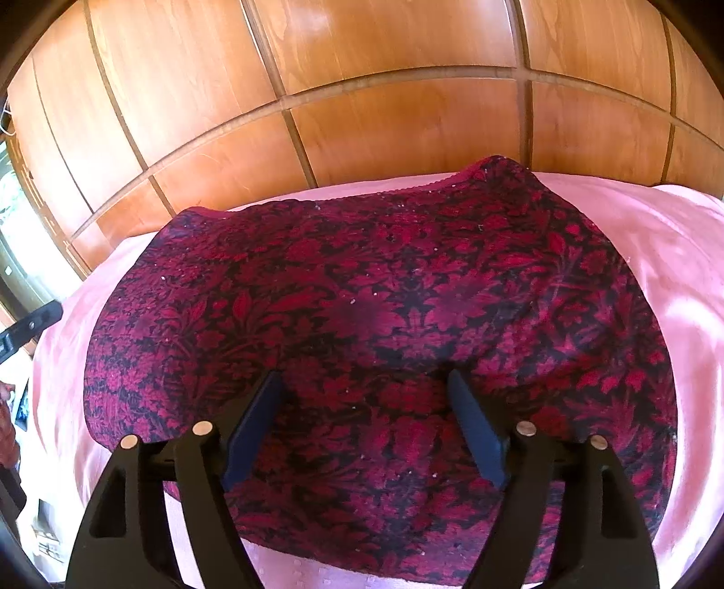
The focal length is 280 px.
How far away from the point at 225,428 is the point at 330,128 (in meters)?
0.431

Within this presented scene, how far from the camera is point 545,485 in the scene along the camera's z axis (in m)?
0.046

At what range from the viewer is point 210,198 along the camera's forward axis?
49.4cm

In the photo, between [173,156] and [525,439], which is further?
[173,156]

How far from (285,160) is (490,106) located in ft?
1.136

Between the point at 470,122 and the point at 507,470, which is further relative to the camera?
the point at 470,122

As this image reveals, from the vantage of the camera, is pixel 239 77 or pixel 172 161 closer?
pixel 239 77

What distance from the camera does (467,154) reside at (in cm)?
36.9

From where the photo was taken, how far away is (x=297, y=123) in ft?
1.208

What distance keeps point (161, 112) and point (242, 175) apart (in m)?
0.233

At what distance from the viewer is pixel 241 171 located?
0.445 m

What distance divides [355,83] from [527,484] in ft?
1.483

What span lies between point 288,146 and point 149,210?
16.44 inches

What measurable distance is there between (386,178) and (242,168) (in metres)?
0.264

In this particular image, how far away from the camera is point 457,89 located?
0.967 ft

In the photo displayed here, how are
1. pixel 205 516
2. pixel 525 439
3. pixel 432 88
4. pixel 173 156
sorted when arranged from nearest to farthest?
pixel 205 516 → pixel 525 439 → pixel 432 88 → pixel 173 156

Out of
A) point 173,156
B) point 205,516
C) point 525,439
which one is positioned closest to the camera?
point 205,516

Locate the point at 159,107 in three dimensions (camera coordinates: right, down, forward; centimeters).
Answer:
(-37.3, -36.9, 32.3)

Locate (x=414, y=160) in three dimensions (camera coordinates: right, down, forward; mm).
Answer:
(91, -225, 393)

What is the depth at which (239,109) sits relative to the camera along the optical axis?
34.9cm

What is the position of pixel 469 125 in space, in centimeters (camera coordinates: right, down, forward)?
(17.0, -26.8, 33.5)

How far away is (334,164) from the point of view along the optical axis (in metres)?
0.419

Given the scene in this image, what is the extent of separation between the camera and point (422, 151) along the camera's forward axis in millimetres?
380
